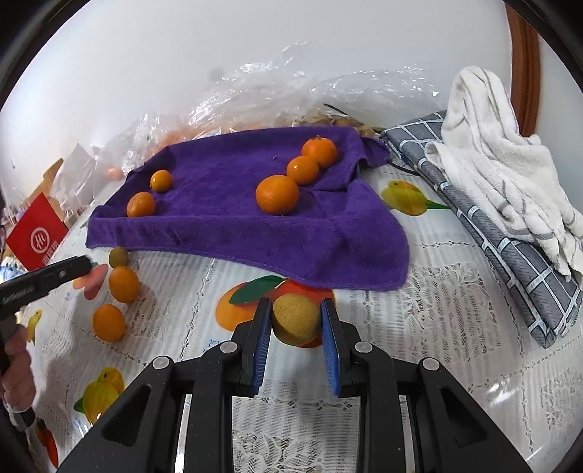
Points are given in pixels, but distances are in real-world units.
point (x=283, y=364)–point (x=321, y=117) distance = 327 mm.
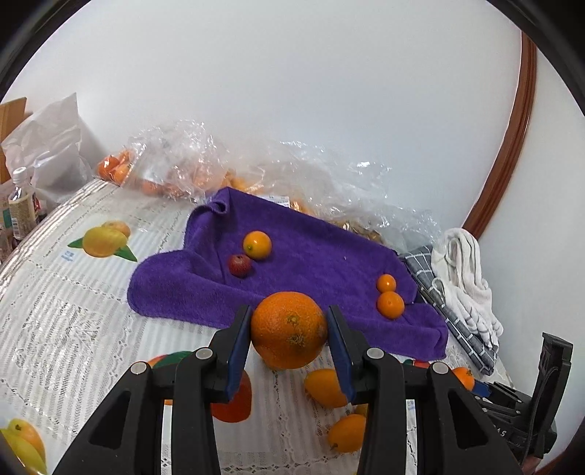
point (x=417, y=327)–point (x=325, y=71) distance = 461 mm.
